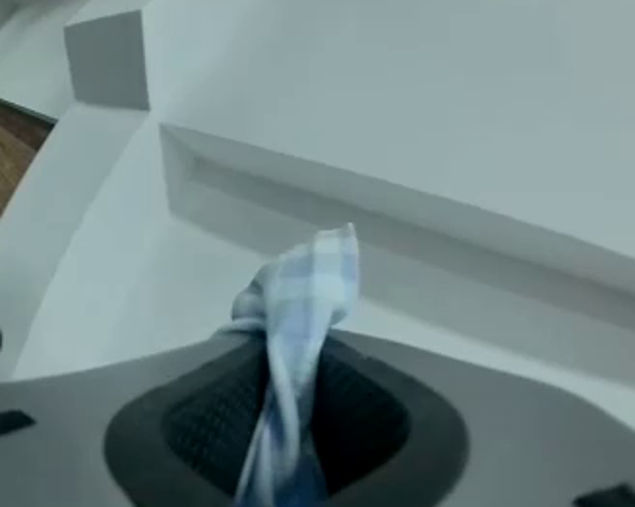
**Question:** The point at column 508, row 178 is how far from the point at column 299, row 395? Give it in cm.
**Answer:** 36.7 cm

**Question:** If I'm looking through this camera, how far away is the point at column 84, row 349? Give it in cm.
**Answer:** 52.6 cm

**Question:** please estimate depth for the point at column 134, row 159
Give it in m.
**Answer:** 0.480 m

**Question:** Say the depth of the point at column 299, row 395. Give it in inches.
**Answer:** 3.9 in

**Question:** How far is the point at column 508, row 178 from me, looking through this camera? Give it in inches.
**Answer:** 13.0 in

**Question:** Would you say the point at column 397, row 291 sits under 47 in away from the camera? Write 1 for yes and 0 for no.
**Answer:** 1

